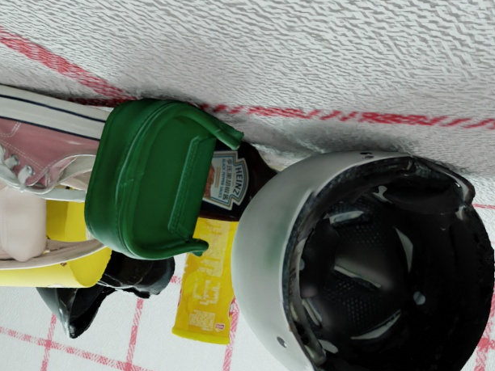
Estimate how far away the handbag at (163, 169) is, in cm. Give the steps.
Opposite edges: (181, 101), (130, 257)
Real size ≈ 13.4 cm
Size in pixels = √((181 - 130)² + (257 - 101)²) = 164 px
Focal length ≈ 740 px
Depth = focal length · real size / size in pixels = 740 · 13.4 / 164 = 60.5 cm
